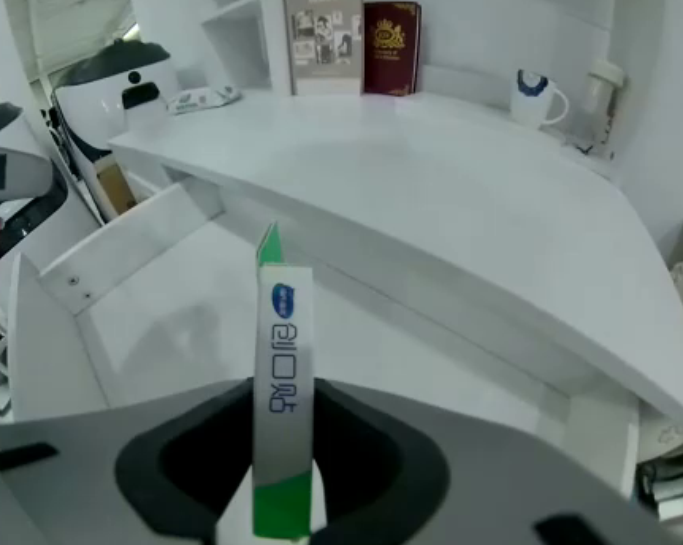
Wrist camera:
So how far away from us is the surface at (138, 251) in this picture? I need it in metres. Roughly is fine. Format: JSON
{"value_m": 0.26}
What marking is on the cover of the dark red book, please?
A gold crest with gold lettering.
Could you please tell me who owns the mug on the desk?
The photo can't show that.
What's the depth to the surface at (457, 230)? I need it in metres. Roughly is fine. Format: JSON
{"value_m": 0.15}
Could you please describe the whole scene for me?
A gripper holds a slim carton above an open, empty white drawer beneath a curved white desk. Two books stand at the back of the desk, with a mug and a bottle off to the right. Some white and black equipment can be seen on the left.
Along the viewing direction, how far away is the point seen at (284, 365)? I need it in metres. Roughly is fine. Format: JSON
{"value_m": 0.10}
